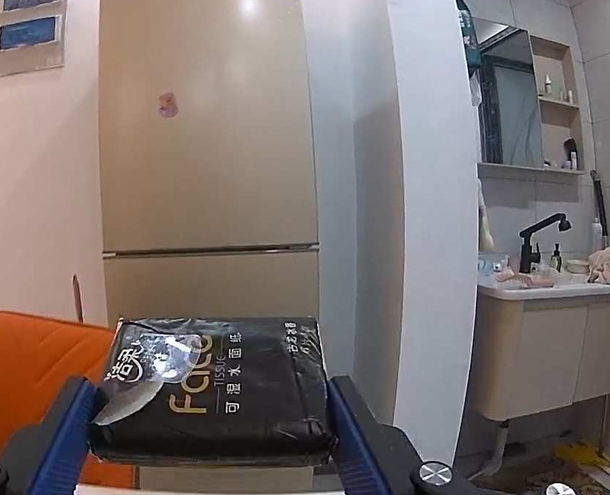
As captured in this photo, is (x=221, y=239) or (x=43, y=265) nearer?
(x=221, y=239)

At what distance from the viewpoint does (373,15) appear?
51.13 inches

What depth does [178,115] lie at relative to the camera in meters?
1.023

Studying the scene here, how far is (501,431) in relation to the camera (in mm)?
1699

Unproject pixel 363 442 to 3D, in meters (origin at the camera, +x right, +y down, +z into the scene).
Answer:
(0.014, 0.041, 0.089)

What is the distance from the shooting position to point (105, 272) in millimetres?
1016

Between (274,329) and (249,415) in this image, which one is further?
(274,329)

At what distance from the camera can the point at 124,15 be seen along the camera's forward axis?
0.980 meters

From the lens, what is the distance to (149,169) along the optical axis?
3.340 ft

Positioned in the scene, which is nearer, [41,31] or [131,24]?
[131,24]

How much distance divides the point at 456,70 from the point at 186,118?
31.10 inches

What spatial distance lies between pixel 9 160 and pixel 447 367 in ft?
5.482

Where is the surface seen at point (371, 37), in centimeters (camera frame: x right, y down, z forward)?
(24.0, -66.6, 133.8)

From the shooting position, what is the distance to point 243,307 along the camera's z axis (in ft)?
3.519

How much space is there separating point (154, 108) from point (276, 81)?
0.304 metres

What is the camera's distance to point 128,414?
101 millimetres

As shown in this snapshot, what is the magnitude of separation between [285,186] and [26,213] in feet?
3.401

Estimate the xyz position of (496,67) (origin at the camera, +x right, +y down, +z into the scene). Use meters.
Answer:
(0.841, -0.749, 1.691)

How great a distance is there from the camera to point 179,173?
103.1 centimetres

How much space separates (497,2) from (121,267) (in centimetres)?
191.6

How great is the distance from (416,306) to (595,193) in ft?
4.242

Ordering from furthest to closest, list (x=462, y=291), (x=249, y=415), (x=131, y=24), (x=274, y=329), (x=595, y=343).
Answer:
(x=595, y=343)
(x=462, y=291)
(x=131, y=24)
(x=274, y=329)
(x=249, y=415)

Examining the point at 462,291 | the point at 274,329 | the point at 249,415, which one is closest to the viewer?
the point at 249,415
